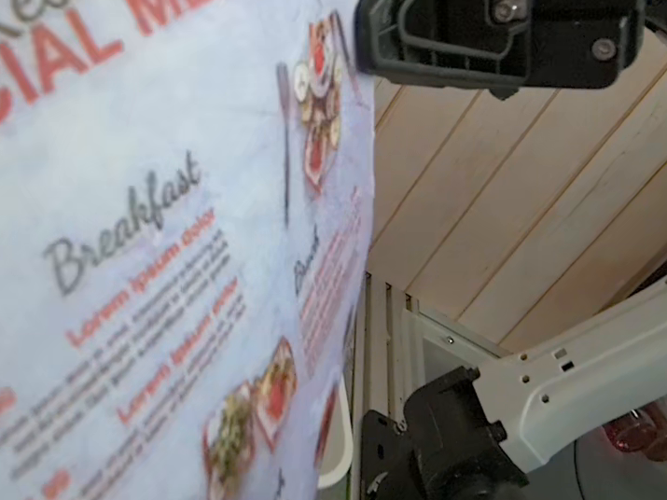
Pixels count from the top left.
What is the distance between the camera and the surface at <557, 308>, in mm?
852
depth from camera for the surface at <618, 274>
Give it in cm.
82.4
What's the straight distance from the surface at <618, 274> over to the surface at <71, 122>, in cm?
84.7
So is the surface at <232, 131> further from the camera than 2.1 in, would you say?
yes
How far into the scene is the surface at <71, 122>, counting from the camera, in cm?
5.7
